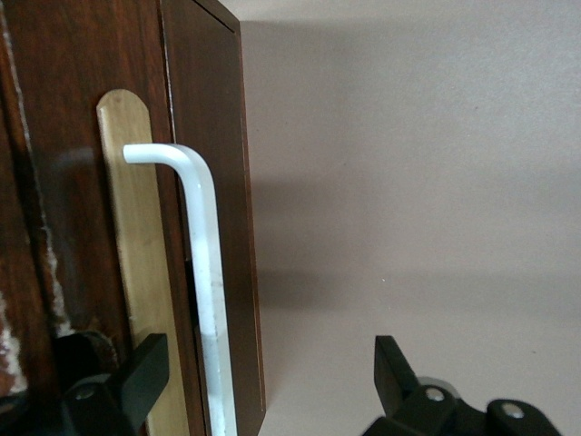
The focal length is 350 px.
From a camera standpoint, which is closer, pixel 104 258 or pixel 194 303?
pixel 104 258

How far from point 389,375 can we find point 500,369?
0.211 metres

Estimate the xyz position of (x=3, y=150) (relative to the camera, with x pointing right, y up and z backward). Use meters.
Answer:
(-0.078, 0.019, -0.094)

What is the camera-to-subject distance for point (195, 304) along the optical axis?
0.641 ft

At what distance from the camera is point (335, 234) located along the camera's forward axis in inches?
11.26

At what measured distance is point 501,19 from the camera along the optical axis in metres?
0.230

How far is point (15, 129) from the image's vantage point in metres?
0.098

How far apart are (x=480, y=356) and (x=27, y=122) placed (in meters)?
0.321

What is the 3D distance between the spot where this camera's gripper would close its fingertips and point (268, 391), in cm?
19.6

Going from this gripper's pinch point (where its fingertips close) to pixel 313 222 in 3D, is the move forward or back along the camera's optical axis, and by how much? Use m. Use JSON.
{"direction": "forward", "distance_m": 0.123}

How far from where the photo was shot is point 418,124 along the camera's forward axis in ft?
0.835

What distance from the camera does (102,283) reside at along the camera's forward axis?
0.130m

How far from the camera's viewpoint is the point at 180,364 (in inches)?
7.02

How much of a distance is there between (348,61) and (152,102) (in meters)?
0.155

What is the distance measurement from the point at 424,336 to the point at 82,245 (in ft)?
0.856

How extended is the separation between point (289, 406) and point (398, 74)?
302mm

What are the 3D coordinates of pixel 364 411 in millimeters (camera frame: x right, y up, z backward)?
(64, -171, -315)

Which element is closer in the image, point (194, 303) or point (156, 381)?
point (156, 381)

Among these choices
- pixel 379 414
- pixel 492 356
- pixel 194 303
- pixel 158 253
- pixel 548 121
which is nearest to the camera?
pixel 158 253

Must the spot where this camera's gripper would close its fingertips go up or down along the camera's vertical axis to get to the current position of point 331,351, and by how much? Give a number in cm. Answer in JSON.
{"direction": "down", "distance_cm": 5.1}

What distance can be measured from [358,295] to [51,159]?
0.239 m

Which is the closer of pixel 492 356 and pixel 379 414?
pixel 492 356

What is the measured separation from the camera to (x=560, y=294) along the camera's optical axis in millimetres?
258

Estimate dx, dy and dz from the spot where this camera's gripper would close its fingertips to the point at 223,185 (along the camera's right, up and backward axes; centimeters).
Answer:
(-3.7, 8.7, -7.5)

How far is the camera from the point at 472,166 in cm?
25.3

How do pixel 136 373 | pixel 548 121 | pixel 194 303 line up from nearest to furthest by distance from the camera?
pixel 136 373 < pixel 194 303 < pixel 548 121

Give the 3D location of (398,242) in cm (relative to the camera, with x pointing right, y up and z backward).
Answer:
(8.2, -1.7, -27.6)
